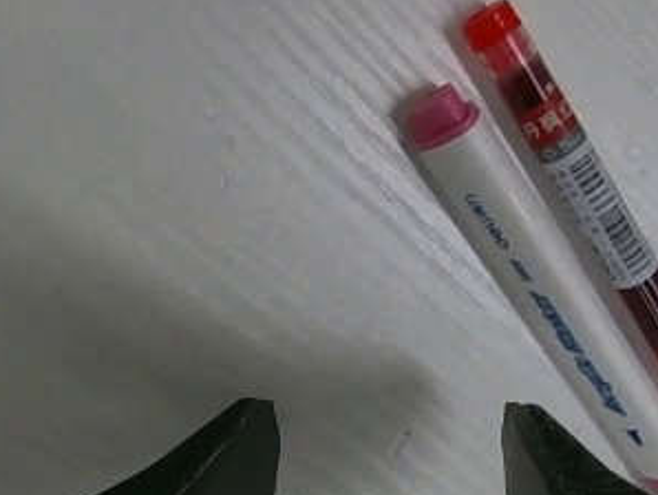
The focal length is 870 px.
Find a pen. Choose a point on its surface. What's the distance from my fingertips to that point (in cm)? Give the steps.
Where the fingertips would meet: at (387, 418), depth ≈ 14.9 cm
Pen: at (475, 173), depth ≈ 14.8 cm
Forward = object depth - fingertip depth = 14.8 - 14.9 = -0.1 cm
Right of the fingertips ≈ 1.5 cm
Down from the fingertips ≈ -4.2 cm
Distance = √(forward² + right² + down²) = √((-0.1)² + 1.5² + (-4.2)²) = 4.5 cm
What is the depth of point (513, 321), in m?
0.17
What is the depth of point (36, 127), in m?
0.13
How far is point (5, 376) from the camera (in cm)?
13.7
